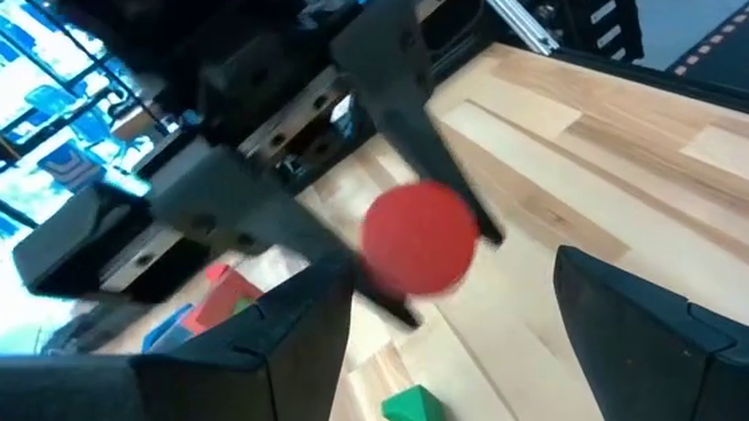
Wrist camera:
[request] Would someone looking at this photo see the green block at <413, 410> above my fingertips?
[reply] no
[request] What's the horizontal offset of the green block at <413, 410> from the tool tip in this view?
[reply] 10 mm left
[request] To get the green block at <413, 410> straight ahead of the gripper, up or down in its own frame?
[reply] down
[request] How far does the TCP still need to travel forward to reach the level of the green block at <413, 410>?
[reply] 106 mm
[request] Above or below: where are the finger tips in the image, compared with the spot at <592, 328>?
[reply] above
